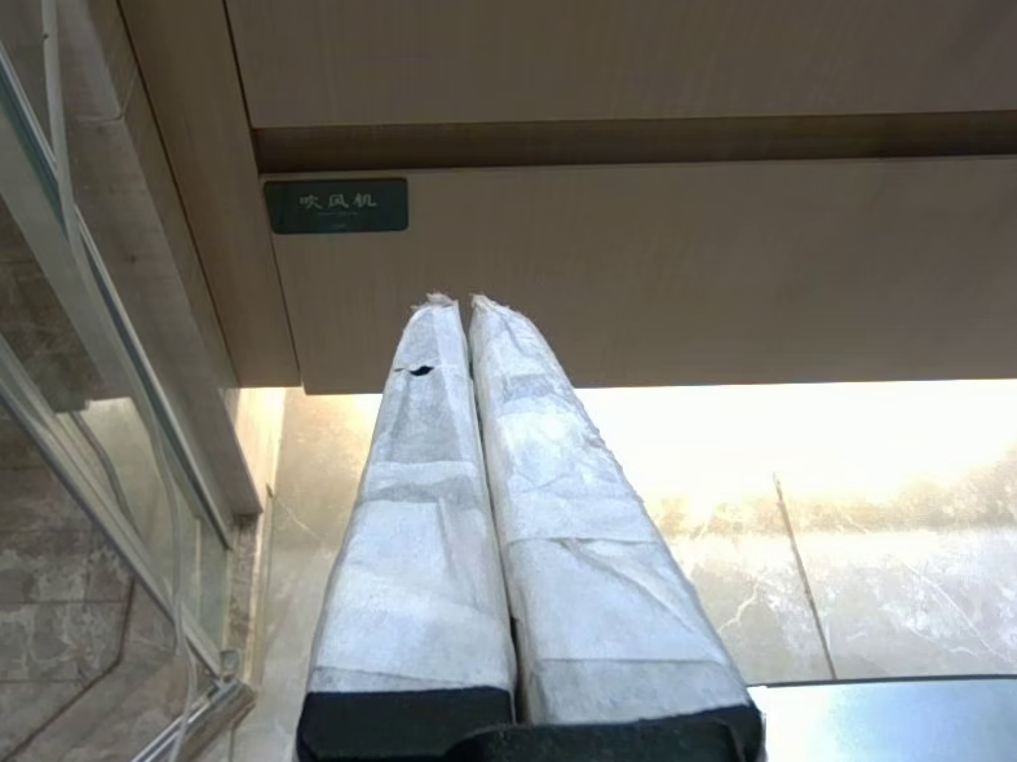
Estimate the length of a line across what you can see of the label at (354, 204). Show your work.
Actual size ≈ 10.1 cm
Edge pixels: (267, 208), (408, 203)
Size in pixels = √((408 − 267)² + (208 − 203)²) = 141 px
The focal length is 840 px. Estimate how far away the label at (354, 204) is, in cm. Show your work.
Distance from the camera = focal length × actual size / size in pixels = 840 × 10.1 / 141 = 60.2 cm
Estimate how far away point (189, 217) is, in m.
0.60
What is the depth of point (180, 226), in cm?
58.9
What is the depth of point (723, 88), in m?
0.52
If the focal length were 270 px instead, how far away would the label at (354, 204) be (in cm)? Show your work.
Distance from the camera = focal length × actual size / size in pixels = 270 × 10.1 / 141 = 19.3 cm
